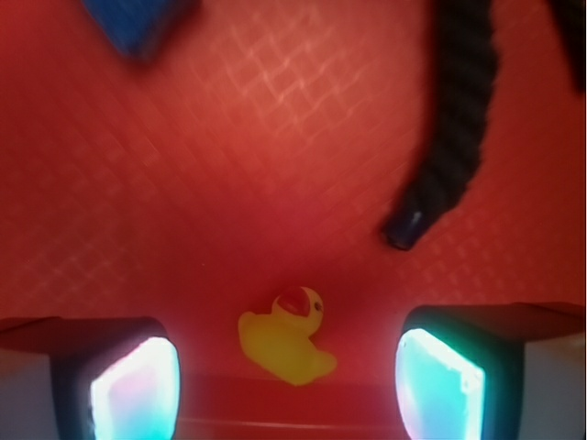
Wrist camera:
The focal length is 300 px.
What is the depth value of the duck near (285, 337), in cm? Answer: I'd say 9.1 cm.
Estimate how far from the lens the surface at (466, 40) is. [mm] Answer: The surface at (466, 40) sits about 85 mm away.
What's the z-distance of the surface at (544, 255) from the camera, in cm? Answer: Looks like 11.8 cm.
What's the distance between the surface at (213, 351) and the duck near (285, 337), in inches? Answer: Roughly 1.6 in.
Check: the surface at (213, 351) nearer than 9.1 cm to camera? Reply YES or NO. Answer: NO
